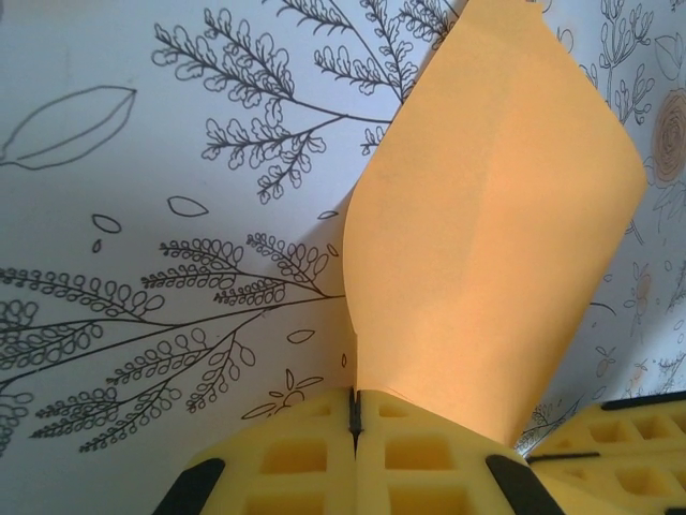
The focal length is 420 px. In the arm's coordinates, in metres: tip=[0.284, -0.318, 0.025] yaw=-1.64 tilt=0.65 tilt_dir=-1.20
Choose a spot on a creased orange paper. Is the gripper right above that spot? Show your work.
Creased orange paper: at (498, 192)
Where the gripper would land: (333, 394)
Error right in the picture ≈ 0.048 m
Error up in the picture ≈ 0.046 m
Picture right, in the arm's axes = (cos(yaw), sin(yaw)) = (cos(-1.64), sin(-1.64)) = (-0.069, -0.998)
Picture up, in the arm's axes = (-sin(yaw), cos(yaw)) = (0.998, -0.069)
Move = error right · picture right + error up · picture up = 0.048 · (-0.069, -0.998) + 0.046 · (0.998, -0.069) = (0.043, -0.051) m
New position = tip + move = (0.284, -0.318) + (0.043, -0.051) = (0.327, -0.369) m
Distance to move = √(0.043² + (-0.051)²) = 0.067 m
Lined up (within 0.02 m)? 0.067 ≥ 0.02, so no
